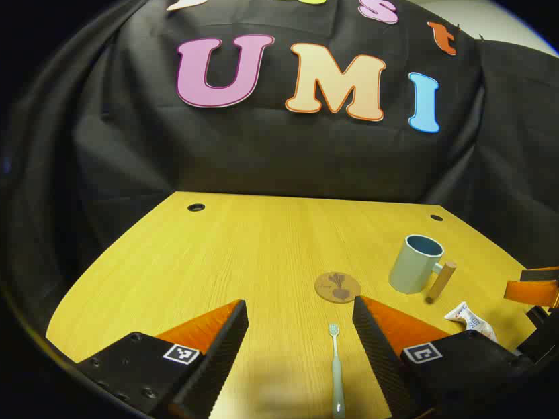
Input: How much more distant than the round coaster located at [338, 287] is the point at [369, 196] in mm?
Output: 452 millimetres
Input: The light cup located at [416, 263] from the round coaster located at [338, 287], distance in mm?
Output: 132 millimetres
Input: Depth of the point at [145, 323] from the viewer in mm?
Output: 217 millimetres
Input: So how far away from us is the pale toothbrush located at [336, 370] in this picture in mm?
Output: 172 millimetres
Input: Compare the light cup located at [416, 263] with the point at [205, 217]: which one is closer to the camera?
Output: the light cup located at [416, 263]
